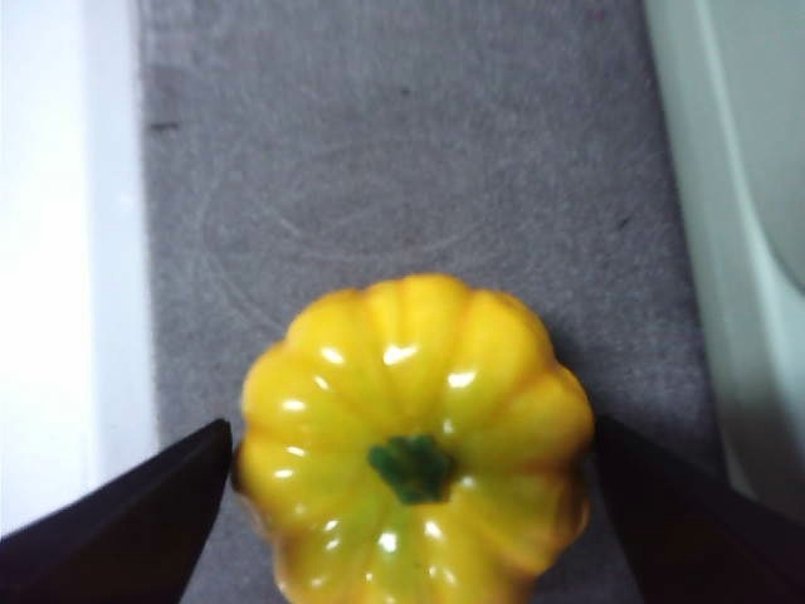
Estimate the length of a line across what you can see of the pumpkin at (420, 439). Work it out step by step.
Physical size ≈ 6.9 cm
Edge pixels: (243, 439), (590, 439)
Size in the image = 590 − 243 = 347 px
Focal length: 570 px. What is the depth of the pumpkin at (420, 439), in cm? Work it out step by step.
Depth = focal length × physical size ÷ size in the image = 570 × 6.9 ÷ 347 = 11.3 cm
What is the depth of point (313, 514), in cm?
10.5
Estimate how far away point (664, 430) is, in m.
0.163
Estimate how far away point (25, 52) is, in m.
0.184
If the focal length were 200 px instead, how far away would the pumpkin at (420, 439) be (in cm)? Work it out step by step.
Depth = focal length × physical size ÷ size in the image = 200 × 6.9 ÷ 347 = 4.0 cm
